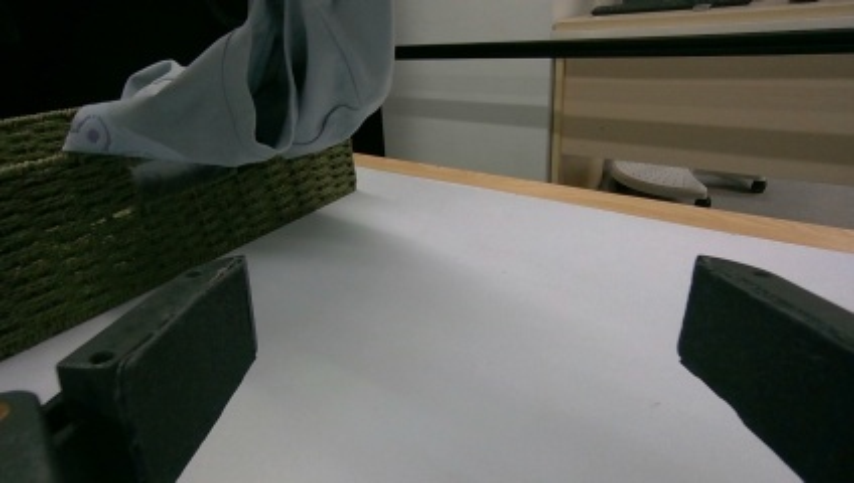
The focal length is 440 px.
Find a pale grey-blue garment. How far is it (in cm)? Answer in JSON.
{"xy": [276, 95], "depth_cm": 30.1}
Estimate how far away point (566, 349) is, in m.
0.261
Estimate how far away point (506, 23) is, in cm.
134.6
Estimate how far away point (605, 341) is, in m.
0.263
